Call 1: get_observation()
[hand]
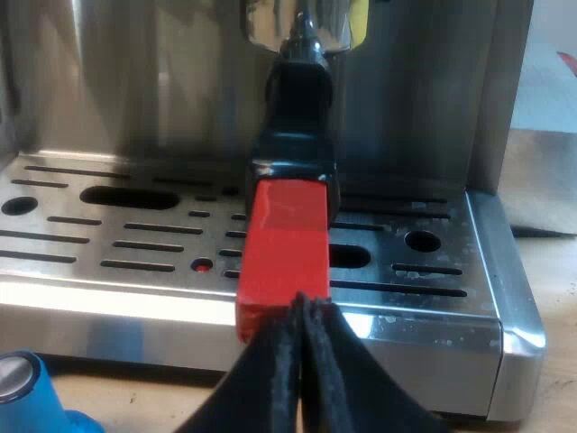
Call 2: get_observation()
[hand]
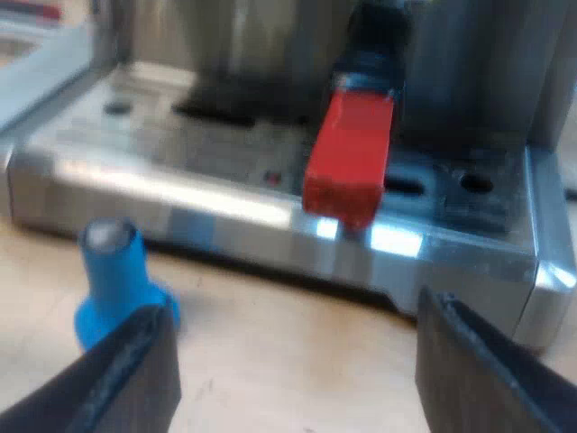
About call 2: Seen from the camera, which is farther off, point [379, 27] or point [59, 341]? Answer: point [59, 341]
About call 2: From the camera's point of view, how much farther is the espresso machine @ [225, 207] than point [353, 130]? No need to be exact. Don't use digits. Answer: thirteen centimetres
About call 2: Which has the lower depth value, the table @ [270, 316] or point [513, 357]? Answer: point [513, 357]
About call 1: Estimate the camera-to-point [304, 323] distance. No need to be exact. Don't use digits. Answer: ten centimetres
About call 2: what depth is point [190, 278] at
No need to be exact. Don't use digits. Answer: thirty-two centimetres
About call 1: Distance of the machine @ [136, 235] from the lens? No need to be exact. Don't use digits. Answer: twenty-nine centimetres
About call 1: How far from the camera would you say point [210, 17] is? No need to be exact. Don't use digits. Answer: twenty-nine centimetres
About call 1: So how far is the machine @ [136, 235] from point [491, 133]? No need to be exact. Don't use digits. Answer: twenty-one centimetres
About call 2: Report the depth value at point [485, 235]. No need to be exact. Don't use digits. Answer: twenty-eight centimetres
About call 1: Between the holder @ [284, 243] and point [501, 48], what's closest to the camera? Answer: the holder @ [284, 243]
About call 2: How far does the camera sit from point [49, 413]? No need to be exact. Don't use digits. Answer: seven centimetres
